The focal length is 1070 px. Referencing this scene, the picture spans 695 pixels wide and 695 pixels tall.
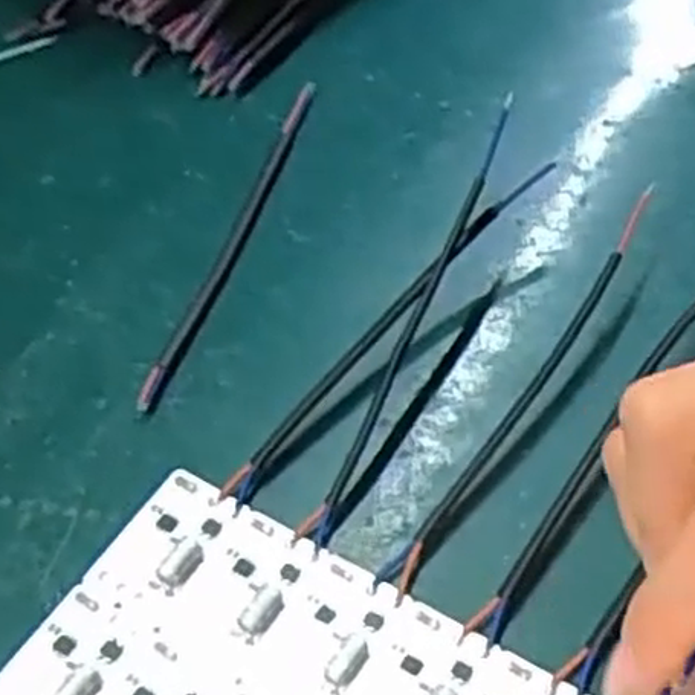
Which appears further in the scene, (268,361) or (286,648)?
(268,361)

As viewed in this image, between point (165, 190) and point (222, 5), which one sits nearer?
point (165, 190)

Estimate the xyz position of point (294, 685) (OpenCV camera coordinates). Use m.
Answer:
(-0.013, 0.081, 0.252)

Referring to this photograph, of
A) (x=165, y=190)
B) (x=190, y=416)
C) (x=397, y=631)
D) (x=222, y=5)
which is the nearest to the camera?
(x=397, y=631)

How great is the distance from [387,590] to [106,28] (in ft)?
0.812

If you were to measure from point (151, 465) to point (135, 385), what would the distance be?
0.027 metres

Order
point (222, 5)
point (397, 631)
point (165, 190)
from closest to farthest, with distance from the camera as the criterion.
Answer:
point (397, 631) → point (165, 190) → point (222, 5)

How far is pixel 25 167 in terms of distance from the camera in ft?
1.222

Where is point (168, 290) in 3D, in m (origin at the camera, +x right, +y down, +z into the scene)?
(-0.054, -0.017, 0.331)

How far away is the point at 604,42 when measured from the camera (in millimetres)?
388

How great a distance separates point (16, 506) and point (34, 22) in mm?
203

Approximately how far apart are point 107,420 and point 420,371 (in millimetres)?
89

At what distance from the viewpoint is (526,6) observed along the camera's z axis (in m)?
0.409

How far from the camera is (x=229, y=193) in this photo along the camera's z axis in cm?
35.7

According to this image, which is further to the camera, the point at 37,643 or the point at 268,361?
the point at 268,361

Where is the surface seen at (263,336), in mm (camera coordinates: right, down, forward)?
(-24, -3, 317)

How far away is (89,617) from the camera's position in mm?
267

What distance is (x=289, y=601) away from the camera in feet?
0.871

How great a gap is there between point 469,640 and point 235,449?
0.274 ft

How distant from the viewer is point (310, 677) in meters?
0.252

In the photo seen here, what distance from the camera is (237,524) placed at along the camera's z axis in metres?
0.280

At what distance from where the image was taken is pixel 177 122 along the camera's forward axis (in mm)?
379

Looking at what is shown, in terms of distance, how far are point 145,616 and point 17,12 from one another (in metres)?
0.253
